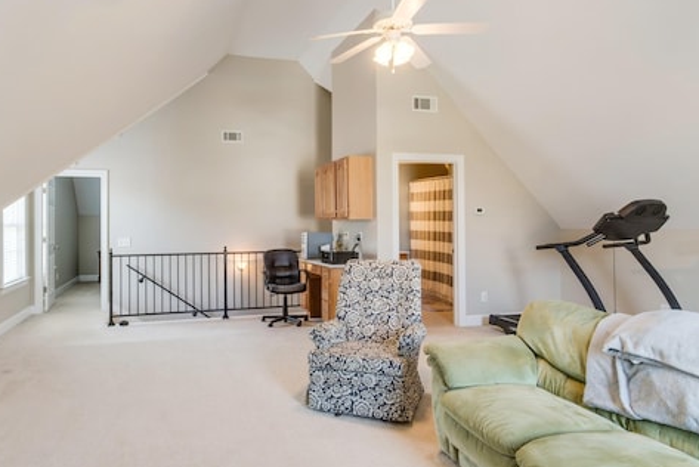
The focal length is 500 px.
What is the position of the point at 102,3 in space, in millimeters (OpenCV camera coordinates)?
(-1525, -1418, 2956)

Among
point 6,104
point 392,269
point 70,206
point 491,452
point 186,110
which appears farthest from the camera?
point 70,206

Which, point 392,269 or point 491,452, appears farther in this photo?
point 392,269

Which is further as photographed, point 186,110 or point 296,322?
point 186,110

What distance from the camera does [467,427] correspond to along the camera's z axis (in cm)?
252

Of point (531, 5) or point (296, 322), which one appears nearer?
point (531, 5)

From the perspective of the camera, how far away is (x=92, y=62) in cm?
359

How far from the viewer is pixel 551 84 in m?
4.75

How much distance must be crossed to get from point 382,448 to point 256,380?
1.57 m

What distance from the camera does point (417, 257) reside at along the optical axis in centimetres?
958

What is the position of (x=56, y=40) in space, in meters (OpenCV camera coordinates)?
(-1.74, -1.15, 2.86)

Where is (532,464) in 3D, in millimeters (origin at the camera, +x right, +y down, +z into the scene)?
(715, 901, 2040)

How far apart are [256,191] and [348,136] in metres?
2.07

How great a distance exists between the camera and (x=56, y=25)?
2.72 metres

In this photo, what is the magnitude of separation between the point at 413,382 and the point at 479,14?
346cm

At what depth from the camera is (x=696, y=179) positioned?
14.6ft

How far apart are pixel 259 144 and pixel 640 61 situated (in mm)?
5748

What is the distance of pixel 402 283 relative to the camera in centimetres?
402

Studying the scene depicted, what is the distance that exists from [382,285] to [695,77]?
2.78 m

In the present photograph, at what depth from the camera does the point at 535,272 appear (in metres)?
6.69

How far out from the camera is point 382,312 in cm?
399

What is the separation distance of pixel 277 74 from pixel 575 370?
22.5 ft

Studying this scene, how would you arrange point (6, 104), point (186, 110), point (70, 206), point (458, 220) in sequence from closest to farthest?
point (6, 104)
point (458, 220)
point (186, 110)
point (70, 206)
